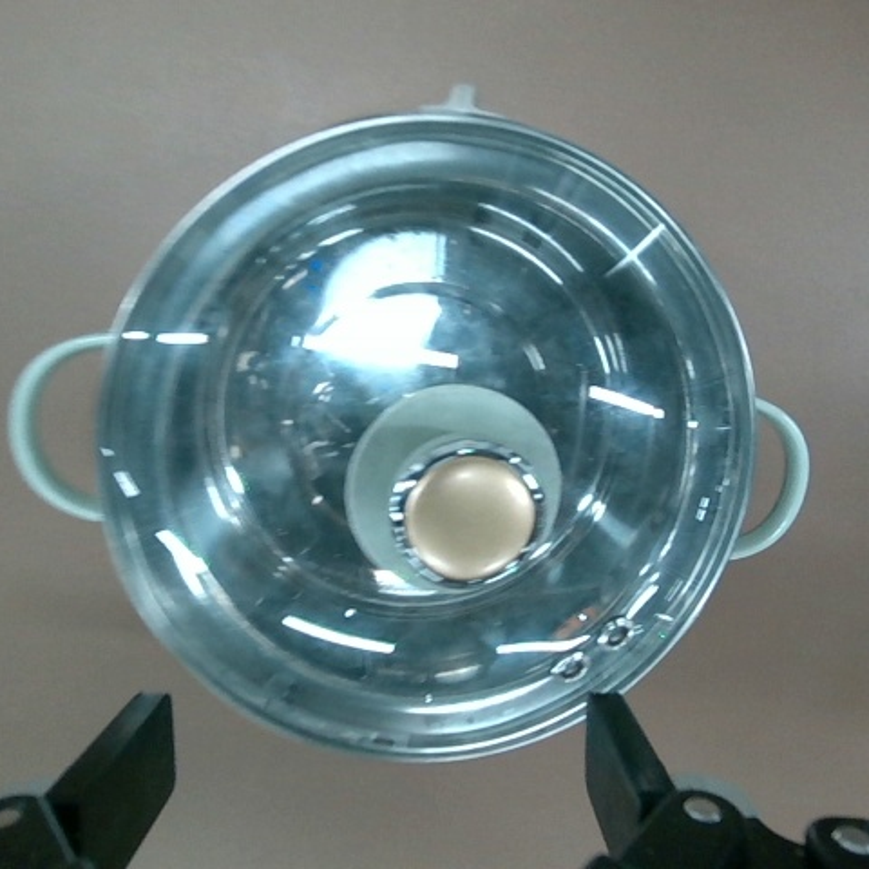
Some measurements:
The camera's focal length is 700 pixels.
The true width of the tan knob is 3.9 centimetres.
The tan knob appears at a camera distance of 20.5 centimetres.
